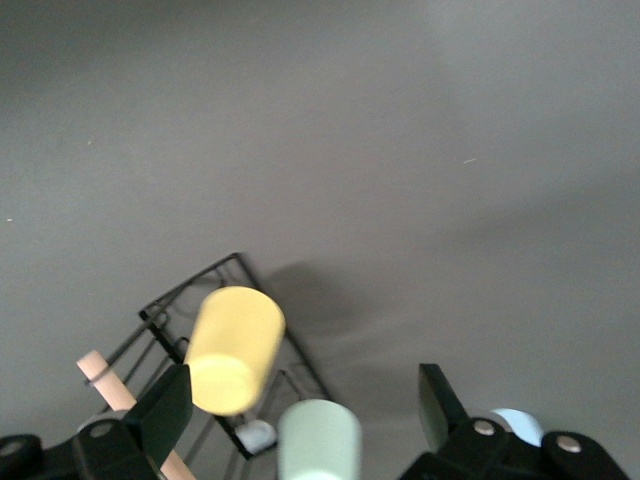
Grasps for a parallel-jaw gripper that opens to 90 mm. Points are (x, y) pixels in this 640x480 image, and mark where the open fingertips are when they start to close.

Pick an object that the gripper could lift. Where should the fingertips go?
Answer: [[182, 331], [281, 372]]

